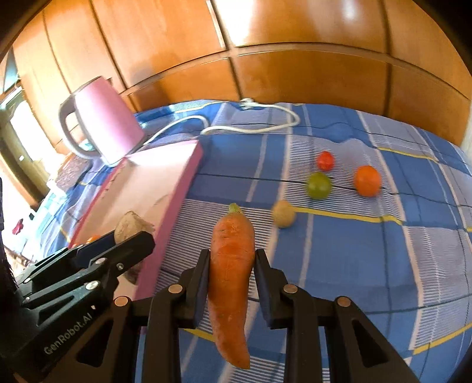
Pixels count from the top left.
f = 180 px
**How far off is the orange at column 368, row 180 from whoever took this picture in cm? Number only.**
17.0

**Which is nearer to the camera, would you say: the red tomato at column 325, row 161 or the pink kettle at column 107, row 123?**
red tomato

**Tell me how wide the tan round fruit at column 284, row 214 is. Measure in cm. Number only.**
2.5

